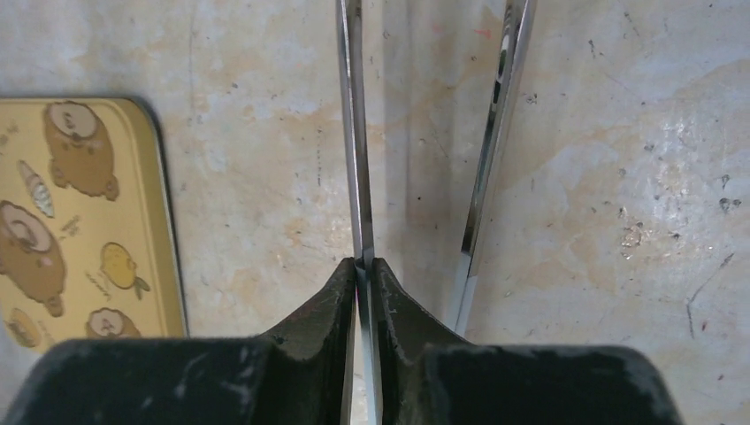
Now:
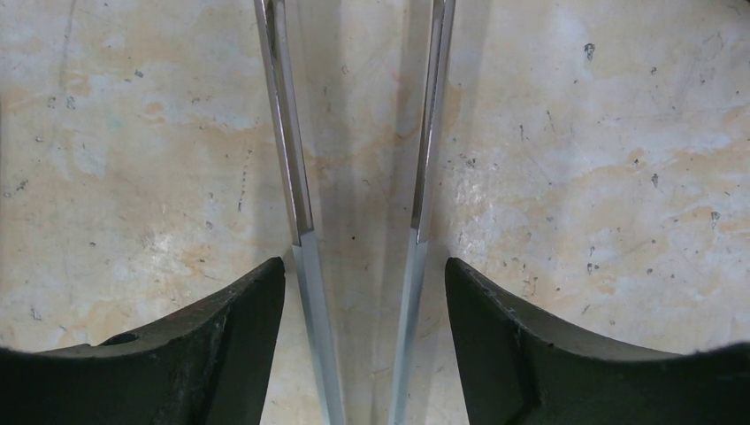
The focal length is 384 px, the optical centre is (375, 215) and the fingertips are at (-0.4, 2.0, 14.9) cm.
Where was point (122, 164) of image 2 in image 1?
[235, 160]
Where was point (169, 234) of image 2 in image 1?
[273, 212]
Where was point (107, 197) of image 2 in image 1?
[230, 187]
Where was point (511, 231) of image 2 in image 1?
[596, 170]
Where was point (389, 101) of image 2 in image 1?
[432, 53]
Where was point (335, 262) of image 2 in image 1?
[405, 225]
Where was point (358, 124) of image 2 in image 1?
[406, 84]
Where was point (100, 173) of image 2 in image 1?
[223, 169]
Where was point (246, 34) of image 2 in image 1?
[300, 28]
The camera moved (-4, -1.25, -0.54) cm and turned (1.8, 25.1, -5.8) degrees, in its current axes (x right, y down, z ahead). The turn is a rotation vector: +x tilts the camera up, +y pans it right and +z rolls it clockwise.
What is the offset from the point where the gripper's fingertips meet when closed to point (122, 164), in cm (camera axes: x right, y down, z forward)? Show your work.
In image 1: (235, 160)
Lens distortion: small
With the camera's turn undone = (235, 160) rotated by (-1.8, -25.1, 5.8) degrees = (0, 128)
Shift in x = 0 - 122 = -122 px
Pixels from centre = 0 - 375 = -375 px
Depth = (focal length * move right - pixels from centre * move ahead) / shift = (384 * (-4) - (-375) * (-0.54)) / (-122) = (-1536 - 202.5) / (-122) = -1738.5 / (-122) = 14.2 cm
Right of the camera = (x - centre x) * depth / focal length = (122 - 375) * 14.2 / 384 = -9.4 cm
Down from the camera = (y - centre y) * depth / focal length = (164 - 215) * 14.2 / 384 = -1.9 cm
Offset = (right, down, depth) - fingertips = (-9.4, -1.9, 14.2) - (-0.4, 2.0, 14.9) = (-9.0, -3.9, -0.7) cm
Would closing now pinch that exact spot? no
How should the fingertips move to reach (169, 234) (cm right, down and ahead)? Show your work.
In image 1: (273, 212)
Lens distortion: small
With the camera's turn undone = (273, 212) rotated by (-1.8, -25.1, 5.8) degrees = (54, 202)
Shift in x = 54 - 169 = -115 px
Pixels from centre = 54 - 375 = -321 px
Depth = (focal length * move right - pixels from centre * move ahead) / shift = (384 * (-4) - (-321) * (-0.54)) / (-115) = (-1536 - 173.34) / (-115) = -1709.34 / (-115) = 14.9 cm
Right of the camera = (x - centre x) * depth / focal length = (169 - 375) * 14.9 / 384 = -8.0 cm
Down from the camera = (y - centre y) * depth / focal length = (234 - 215) * 14.9 / 384 = 0.7 cm
Offset = (right, down, depth) - fingertips = (-8.0, 0.7, 14.9) - (-0.4, 2.0, 14.9) = (-7.6, -1.3, 0.0) cm
Would closing now pinch that exact spot? no
